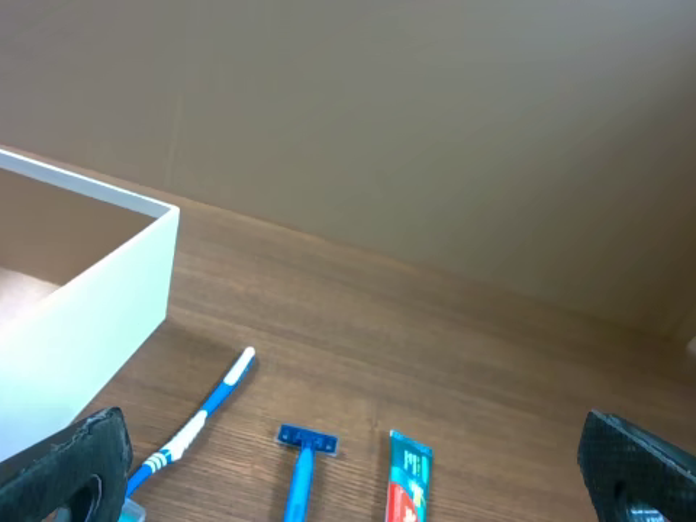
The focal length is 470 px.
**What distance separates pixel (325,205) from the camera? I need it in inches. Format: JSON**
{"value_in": 24.1}

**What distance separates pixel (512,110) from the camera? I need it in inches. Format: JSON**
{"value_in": 21.4}

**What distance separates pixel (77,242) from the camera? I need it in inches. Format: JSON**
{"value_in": 14.5}

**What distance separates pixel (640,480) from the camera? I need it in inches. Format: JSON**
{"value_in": 3.0}

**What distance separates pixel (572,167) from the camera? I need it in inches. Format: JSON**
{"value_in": 22.4}

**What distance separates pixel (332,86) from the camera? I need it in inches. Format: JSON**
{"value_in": 21.4}

